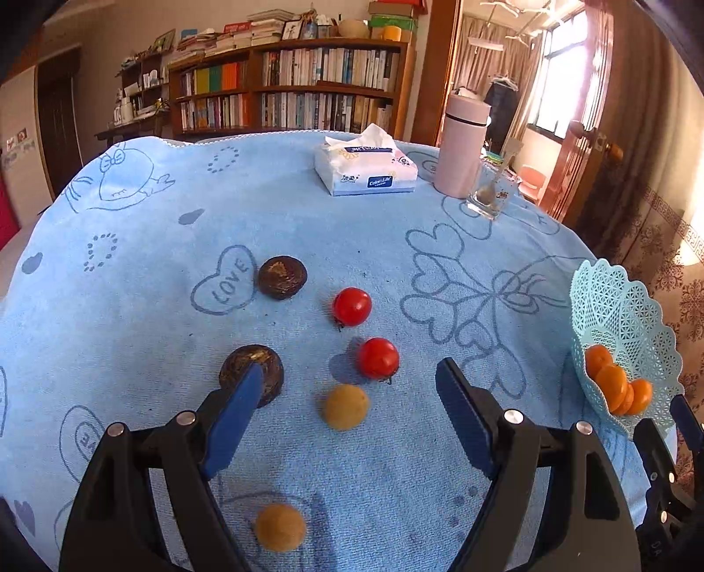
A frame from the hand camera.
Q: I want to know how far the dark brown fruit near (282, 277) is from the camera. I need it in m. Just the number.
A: 0.200
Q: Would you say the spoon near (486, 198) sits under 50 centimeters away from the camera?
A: yes
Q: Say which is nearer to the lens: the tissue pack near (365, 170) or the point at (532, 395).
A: point at (532, 395)
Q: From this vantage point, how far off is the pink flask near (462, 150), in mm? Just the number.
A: 324
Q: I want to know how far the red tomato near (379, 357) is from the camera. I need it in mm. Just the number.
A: 163
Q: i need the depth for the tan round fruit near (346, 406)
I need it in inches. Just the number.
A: 5.5
